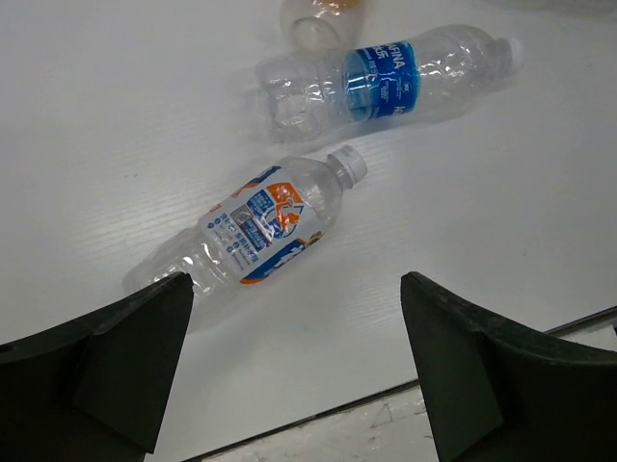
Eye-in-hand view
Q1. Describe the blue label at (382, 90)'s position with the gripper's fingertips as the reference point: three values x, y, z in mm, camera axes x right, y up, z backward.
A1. (59, 125, -130)

